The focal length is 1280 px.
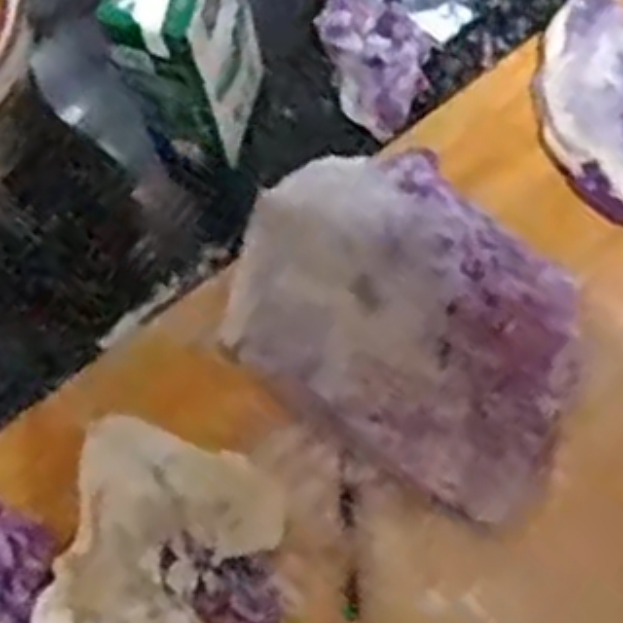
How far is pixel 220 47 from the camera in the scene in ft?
1.723

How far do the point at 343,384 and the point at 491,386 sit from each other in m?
0.063

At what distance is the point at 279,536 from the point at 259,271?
4.47 inches

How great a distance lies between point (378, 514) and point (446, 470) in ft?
0.111

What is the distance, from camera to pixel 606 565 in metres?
0.525

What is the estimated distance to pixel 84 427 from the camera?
549mm

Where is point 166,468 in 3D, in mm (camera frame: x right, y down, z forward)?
(-60, 65, 542)

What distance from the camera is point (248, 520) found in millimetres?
534

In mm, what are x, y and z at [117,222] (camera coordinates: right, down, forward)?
(-93, -43, 620)

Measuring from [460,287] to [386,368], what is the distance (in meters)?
0.048

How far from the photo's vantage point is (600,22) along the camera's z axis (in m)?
0.583

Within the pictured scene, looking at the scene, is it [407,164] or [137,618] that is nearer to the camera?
[137,618]

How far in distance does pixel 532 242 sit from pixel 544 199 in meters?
0.021

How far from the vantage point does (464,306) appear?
0.554m

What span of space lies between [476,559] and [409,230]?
0.143 meters

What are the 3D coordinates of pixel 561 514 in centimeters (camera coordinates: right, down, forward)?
(10.3, 8.4, 53.2)

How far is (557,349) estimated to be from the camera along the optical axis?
1.794 feet

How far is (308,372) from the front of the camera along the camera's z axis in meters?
0.550

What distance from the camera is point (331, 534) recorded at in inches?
20.94
